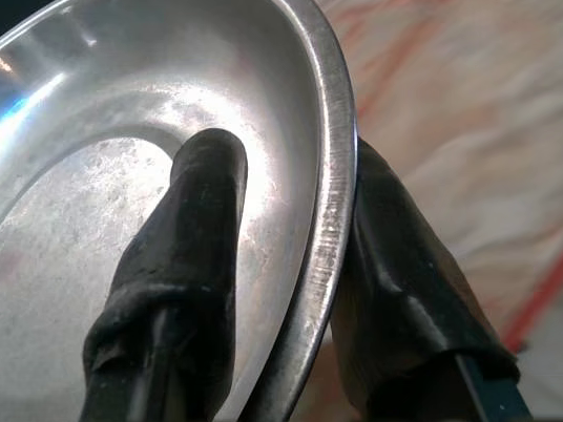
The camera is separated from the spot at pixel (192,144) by 9 centimeters.
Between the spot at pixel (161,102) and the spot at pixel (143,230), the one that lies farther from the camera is the spot at pixel (161,102).
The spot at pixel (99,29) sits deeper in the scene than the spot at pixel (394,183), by 9 centimeters.
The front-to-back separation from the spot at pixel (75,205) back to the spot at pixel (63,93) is 3 centimeters.
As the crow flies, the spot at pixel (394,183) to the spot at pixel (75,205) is 12 centimeters.
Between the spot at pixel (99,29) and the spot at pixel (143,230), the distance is 13 centimeters.
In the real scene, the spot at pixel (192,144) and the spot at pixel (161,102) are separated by 7 centimeters, point to point.
